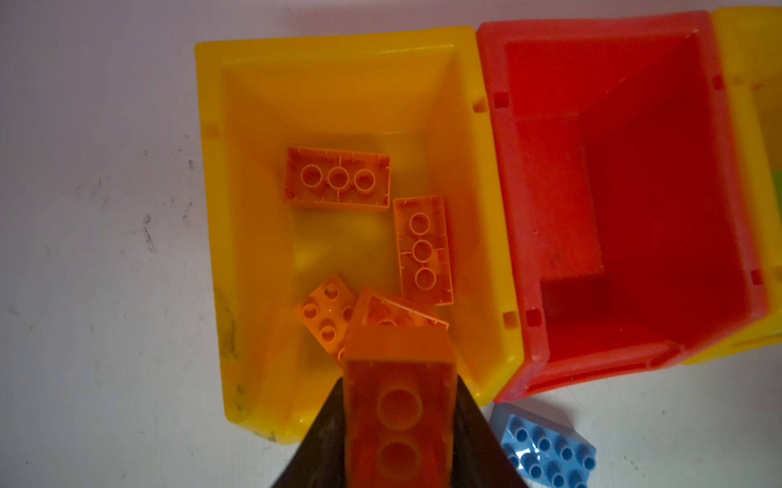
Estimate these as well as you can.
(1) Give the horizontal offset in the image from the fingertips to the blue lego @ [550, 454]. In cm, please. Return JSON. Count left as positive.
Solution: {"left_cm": -10}
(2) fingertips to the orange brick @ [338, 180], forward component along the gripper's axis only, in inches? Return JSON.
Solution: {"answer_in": 4}
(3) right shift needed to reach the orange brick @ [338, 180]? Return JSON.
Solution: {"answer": false}
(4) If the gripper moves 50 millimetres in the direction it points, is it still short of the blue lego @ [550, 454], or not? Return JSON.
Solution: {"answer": false}
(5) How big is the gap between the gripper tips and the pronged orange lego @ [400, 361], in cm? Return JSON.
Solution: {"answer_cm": 3}
